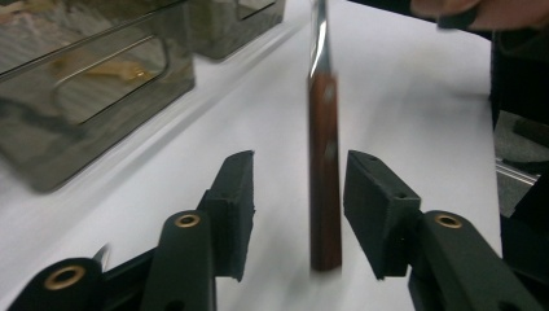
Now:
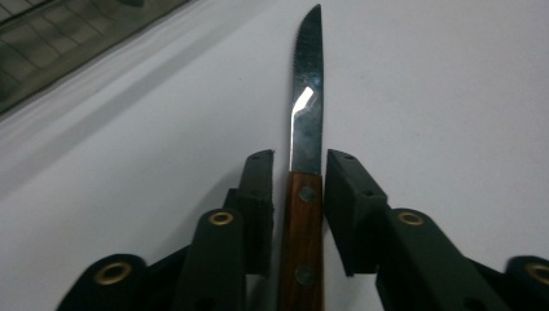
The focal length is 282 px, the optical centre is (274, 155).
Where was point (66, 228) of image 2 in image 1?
out of view
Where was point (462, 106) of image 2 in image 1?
out of view
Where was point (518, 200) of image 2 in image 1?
out of view
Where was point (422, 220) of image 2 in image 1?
on the gripper
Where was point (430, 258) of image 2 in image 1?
on the gripper
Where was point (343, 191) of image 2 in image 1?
on the gripper
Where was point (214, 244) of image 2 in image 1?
on the gripper
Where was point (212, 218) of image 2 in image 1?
on the gripper
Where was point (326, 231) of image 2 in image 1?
on the gripper
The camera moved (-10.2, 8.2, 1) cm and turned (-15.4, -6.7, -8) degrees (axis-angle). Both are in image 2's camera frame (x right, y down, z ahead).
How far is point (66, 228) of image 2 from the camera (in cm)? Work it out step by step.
Same point in image 1: out of view, so can't triangulate
Estimated depth ≈ 9.9 cm
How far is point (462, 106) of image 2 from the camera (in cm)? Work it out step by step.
Same point in image 1: out of view, so can't triangulate
Estimated depth ≈ 13.8 cm
